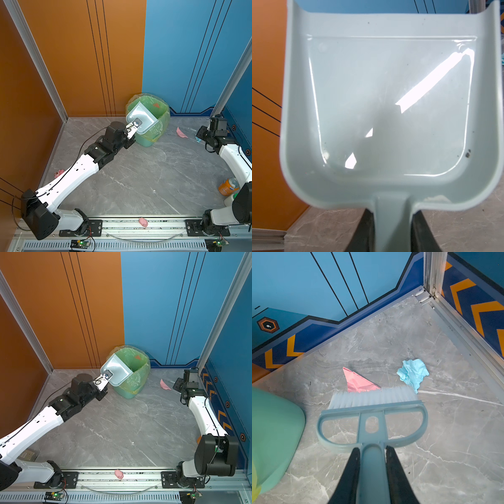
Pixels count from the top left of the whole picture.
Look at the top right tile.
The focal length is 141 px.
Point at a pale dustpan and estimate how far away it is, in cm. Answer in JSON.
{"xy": [392, 98], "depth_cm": 10.0}
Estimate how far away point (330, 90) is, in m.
0.099
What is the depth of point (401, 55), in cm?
9.9
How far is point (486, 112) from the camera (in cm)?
9.4
